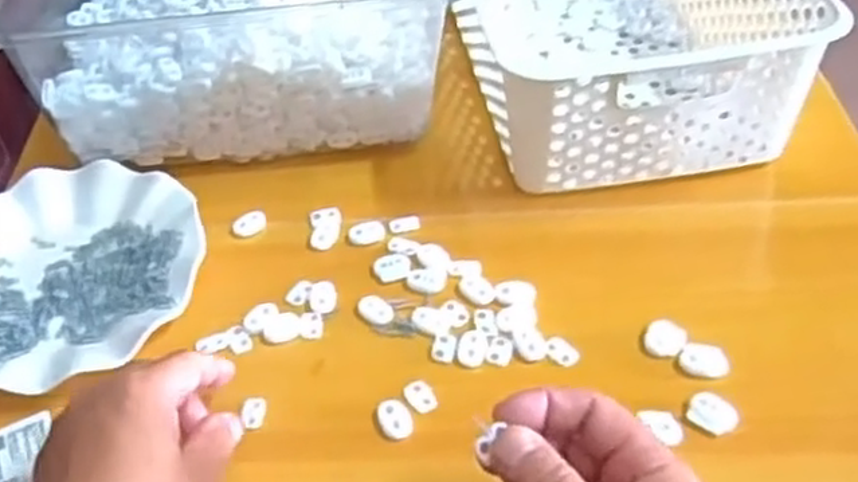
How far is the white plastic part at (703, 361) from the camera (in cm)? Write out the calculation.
Opposite edges: (677, 358), (730, 364)
True size ~ 2.9 cm
Size in pixels = sqrt((730 - 677)**2 + (364 - 358)**2) = 53 px
Focal length ~ 930 px
Depth = focal length * true size / size in pixels = 930 * 2.9 / 53 = 50.9 cm
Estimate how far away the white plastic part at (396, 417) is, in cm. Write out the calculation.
Opposite edges: (393, 398), (393, 440)
True size ~ 2.2 cm
Size in pixels = 440 - 398 = 42 px
Depth = focal length * true size / size in pixels = 930 * 2.2 / 42 = 48.7 cm
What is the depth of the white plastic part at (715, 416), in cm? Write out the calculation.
Opposite edges: (688, 400), (736, 428)
True size ~ 2.8 cm
Size in pixels = sqrt((736 - 688)**2 + (428 - 400)**2) = 56 px
Depth = focal length * true size / size in pixels = 930 * 2.8 / 56 = 46.5 cm
